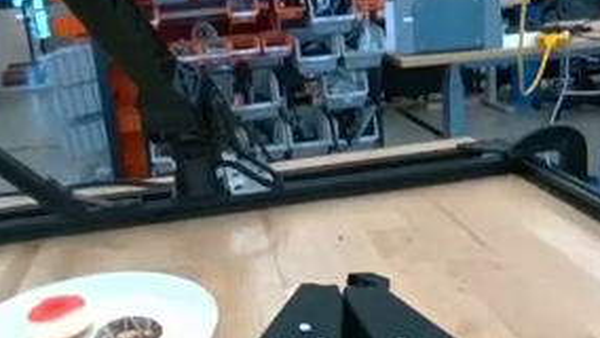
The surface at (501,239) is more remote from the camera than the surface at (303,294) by 0.511 m.
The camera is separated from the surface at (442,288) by 0.531 m.
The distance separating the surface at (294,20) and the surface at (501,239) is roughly 1.570 m.
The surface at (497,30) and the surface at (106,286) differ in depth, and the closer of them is the surface at (106,286).
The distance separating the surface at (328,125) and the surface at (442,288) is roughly 1.639 m.
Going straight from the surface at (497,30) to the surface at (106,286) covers 1.848 m.
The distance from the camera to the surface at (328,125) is 2.154 m.
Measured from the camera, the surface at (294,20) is 2.080 m away.
